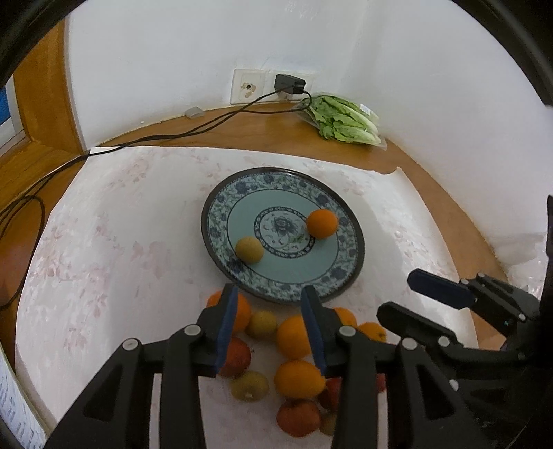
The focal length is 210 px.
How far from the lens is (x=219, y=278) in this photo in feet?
0.60

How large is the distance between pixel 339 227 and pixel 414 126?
0.52 m

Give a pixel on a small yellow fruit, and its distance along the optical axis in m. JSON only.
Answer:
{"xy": [249, 249], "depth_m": 0.182}

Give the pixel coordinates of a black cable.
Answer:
(198, 130)

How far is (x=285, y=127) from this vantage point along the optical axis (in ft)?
1.30

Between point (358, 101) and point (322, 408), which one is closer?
point (322, 408)

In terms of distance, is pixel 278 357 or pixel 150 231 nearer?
pixel 278 357

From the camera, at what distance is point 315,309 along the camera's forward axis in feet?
0.30

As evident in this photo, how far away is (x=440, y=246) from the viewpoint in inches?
10.45

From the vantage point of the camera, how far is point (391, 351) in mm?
65

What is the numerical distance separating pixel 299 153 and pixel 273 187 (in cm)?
13.0

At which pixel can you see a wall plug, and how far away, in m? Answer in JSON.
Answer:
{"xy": [289, 83], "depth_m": 0.400}

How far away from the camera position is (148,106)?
11.74 inches

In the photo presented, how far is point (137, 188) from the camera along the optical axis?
224 millimetres

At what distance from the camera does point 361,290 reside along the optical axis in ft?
0.67

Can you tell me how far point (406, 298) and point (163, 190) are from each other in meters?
0.32

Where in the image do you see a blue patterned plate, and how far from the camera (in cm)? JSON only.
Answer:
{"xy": [241, 193], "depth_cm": 24.0}

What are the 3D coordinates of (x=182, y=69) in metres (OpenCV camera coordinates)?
(-0.160, -0.312, 0.282)

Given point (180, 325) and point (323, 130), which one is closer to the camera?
point (180, 325)

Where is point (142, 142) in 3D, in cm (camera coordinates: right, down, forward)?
(-21.1, -15.6, 28.6)

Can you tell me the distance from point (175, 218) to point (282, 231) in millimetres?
116
